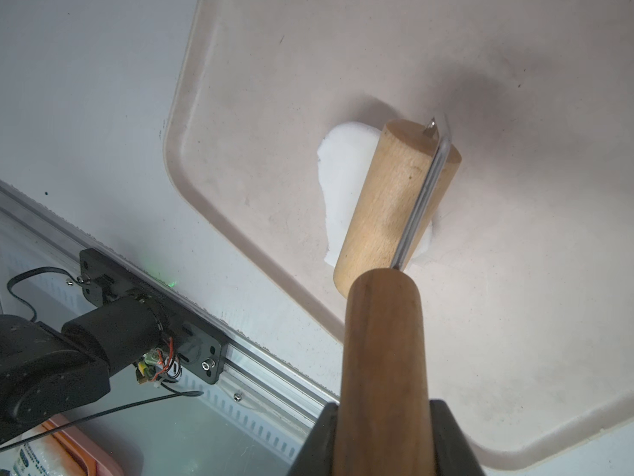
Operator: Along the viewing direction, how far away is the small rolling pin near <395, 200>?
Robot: Roughly 13.3 cm
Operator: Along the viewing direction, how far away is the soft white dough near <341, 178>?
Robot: Roughly 20.4 cm
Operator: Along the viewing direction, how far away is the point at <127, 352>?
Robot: Roughly 32.2 cm
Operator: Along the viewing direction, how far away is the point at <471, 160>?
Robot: Roughly 17.1 cm
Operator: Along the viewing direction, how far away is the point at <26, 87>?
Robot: Roughly 34.4 cm
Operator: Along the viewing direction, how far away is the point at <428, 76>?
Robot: Roughly 16.9 cm
